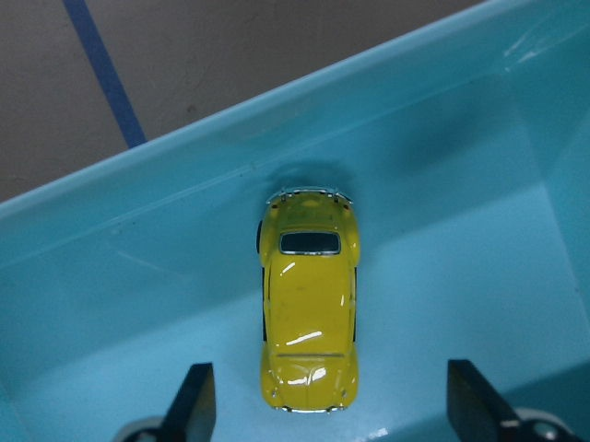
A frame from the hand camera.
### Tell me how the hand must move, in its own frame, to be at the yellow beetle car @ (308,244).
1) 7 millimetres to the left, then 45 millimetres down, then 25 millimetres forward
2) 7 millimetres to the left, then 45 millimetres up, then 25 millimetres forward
2) 7 millimetres to the left, then 45 millimetres up, then 25 millimetres forward

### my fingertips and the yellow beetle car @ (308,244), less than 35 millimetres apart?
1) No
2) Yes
1) No

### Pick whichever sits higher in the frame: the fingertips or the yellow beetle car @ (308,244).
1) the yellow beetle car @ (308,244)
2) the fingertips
1) the yellow beetle car @ (308,244)

